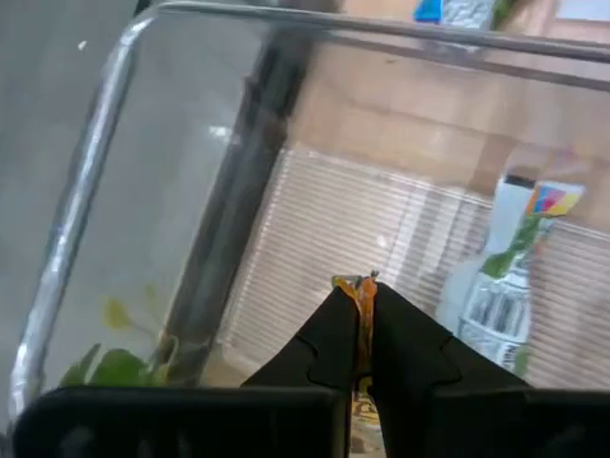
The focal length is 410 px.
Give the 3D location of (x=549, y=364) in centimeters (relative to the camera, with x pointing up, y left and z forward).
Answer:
(-5.5, -10.0, 16.6)

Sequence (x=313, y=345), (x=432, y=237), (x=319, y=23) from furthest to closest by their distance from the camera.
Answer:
(x=432, y=237)
(x=319, y=23)
(x=313, y=345)

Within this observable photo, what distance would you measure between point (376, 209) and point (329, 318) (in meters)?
0.125

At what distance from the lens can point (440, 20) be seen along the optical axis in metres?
0.176

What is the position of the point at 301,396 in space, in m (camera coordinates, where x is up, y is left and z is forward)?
(-0.014, 0.000, 0.034)

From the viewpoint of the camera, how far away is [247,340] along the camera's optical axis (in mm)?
224

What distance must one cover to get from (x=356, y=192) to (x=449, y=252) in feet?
0.174

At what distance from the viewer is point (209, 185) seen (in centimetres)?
21.5

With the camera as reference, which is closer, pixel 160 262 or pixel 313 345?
pixel 313 345

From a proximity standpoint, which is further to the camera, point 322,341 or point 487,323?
point 487,323

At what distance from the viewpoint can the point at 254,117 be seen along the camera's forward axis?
209mm

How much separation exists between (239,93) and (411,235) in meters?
0.112

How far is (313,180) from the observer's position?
0.215 metres

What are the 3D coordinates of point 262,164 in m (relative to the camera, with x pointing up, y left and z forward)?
(0.034, 0.023, 0.218)

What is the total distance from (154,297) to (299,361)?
17.9 cm

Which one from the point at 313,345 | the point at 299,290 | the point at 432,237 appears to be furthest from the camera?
the point at 299,290

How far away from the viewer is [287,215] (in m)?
0.218

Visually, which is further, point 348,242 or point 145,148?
point 145,148

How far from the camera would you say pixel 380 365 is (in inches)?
3.12

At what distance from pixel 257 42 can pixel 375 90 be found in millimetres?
66

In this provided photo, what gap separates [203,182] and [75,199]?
7.9 cm

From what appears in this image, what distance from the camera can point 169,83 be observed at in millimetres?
238

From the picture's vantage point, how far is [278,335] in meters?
0.217
